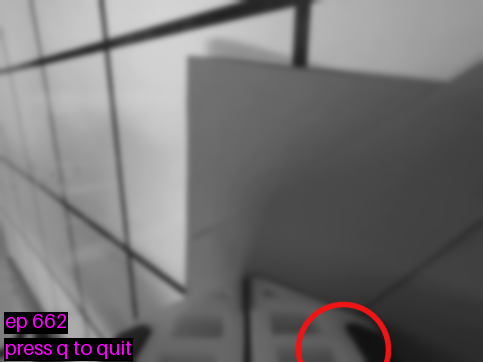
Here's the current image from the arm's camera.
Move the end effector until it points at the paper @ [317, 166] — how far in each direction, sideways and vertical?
0.6 inches right and 1.8 inches up.

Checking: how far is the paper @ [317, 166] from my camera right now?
2.7 inches.

